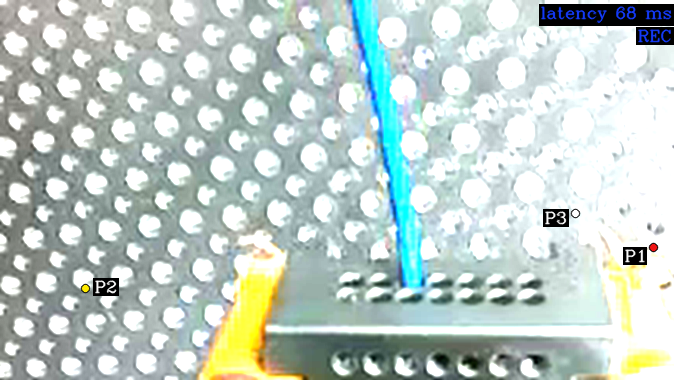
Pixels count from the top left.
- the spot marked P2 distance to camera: 420 mm
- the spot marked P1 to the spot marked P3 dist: 31 mm
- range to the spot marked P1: 331 mm
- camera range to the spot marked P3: 340 mm
